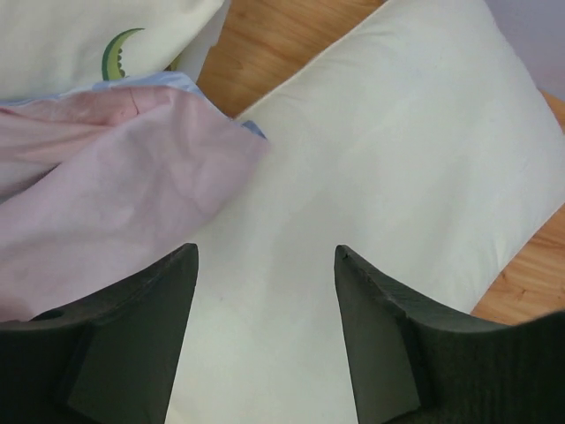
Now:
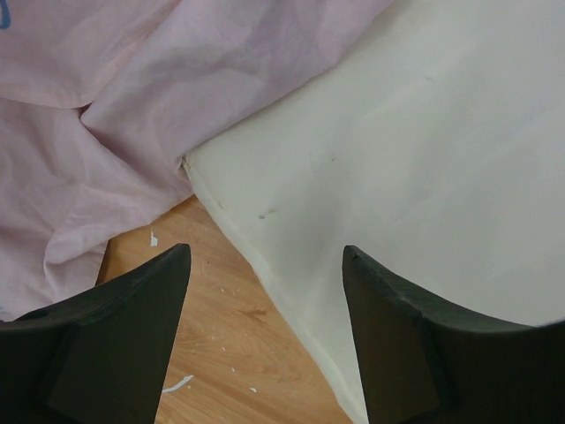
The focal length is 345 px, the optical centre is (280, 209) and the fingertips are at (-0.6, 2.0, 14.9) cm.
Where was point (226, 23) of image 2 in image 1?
[106, 206]
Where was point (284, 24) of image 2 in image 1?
[163, 195]
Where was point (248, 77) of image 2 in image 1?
[132, 246]
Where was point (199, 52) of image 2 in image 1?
[77, 232]
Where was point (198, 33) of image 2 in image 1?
[74, 218]
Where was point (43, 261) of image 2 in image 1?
out of view
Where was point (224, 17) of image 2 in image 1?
[104, 202]
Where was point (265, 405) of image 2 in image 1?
out of view
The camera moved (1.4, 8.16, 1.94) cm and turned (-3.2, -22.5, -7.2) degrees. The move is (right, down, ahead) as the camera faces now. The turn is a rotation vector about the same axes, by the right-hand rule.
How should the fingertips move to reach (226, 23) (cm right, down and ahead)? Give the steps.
Same point in image 1: (106, 206)
Lens distortion: small
Without the rotation = (106, 206) rotated by (3.2, 22.5, 7.2) degrees = (256, 176)
Disparity in y = 176 - 23 = 153 px
Pixels from centre = 176 - 209 = -33 px
Depth = (focal length * move down - pixels from centre * move ahead) / disparity = (345 * 8.16 - (-33) * 1.94) / 153 = (2815.2 - (-64.02)) / 153 = 2879.22 / 153 = 18.8 cm
Right of the camera: about -3.0 cm
Down from the camera: about -10.3 cm
Offset = (right, down, depth) - fingertips = (-3.0, -10.3, 18.8) - (-0.6, 2.0, 14.9) = (-2.4, -12.3, 3.9) cm
Between the fingers? no
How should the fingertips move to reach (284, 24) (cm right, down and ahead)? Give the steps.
Same point in image 1: (163, 195)
Lens distortion: small
Without the rotation = (163, 195) rotated by (3.2, 22.5, 7.2) degrees = (306, 171)
Disparity in y = 171 - 24 = 147 px
Pixels from centre = 171 - 209 = -38 px
Depth = (focal length * move down - pixels from centre * move ahead) / disparity = (345 * 8.16 - (-38) * 1.94) / 147 = (2815.2 - (-73.72)) / 147 = 2888.92 / 147 = 19.7 cm
Right of the camera: about 0.3 cm
Down from the camera: about -10.7 cm
Offset = (right, down, depth) - fingertips = (0.3, -10.7, 19.7) - (-0.6, 2.0, 14.9) = (0.9, -12.7, 4.8) cm
Between the fingers? no
